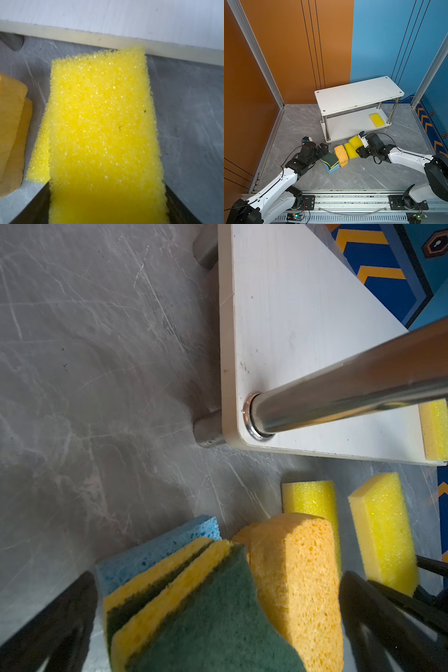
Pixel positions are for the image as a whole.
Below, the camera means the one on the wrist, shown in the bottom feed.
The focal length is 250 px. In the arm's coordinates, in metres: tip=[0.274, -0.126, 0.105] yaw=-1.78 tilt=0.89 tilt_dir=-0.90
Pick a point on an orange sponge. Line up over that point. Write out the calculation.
Orange sponge: pixel (297, 573)
Spot straight below the gripper: (146, 556)
Offset right in the picture ≈ 0.089 m
Offset up in the picture ≈ -0.017 m
Picture right, in the arm's axes = (cos(yaw), sin(yaw)) = (cos(-1.78), sin(-1.78)) = (-0.208, -0.978)
Picture up, in the arm's axes = (-sin(yaw), cos(yaw)) = (0.978, -0.208)
Move = offset right * picture right + offset up * picture up = 0.089 * (-0.208, -0.978) + (-0.017) * (0.978, -0.208) = (-0.035, -0.084) m
New position = tip + move = (0.274, -0.126) + (-0.035, -0.084) = (0.239, -0.210) m
Distance to move = sqrt((-0.035)^2 + (-0.084)^2) = 0.091 m
Lined up to begin with (within 0.02 m)? 0.091 >= 0.02, so no
